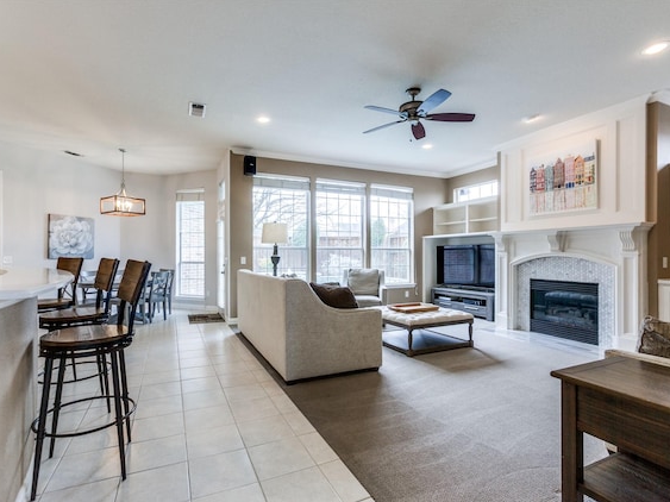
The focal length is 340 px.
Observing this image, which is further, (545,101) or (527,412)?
(545,101)

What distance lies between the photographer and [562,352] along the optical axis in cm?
423

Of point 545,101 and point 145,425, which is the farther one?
point 545,101

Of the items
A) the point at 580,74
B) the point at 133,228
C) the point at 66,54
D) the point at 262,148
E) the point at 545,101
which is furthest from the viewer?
the point at 133,228

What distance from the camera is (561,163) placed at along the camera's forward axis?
4.79m

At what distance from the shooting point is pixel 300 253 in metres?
6.13

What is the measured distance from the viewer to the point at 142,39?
8.64ft

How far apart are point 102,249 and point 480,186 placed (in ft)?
25.1

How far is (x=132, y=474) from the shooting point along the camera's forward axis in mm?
1787

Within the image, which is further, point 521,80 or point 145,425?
point 521,80

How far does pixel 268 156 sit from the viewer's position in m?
5.76

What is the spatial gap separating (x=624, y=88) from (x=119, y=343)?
518cm

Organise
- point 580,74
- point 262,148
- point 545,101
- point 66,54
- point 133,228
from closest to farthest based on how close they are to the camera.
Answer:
point 66,54, point 580,74, point 545,101, point 262,148, point 133,228

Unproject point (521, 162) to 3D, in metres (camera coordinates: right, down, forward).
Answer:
(2.82, -1.35, 5.30)

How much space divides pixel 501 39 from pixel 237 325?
481 cm

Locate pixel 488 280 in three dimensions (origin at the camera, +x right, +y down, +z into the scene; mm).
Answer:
(2809, 537, 6394)

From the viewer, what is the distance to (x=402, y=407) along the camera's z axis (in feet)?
8.71

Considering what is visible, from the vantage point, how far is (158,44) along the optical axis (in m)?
2.70

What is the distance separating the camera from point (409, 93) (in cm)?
358

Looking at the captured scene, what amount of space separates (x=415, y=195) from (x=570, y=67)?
409 cm

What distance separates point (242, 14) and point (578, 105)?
3907 millimetres

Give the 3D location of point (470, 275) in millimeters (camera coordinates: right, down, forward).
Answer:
(2609, 473, 6709)

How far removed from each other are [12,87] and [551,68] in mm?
5265
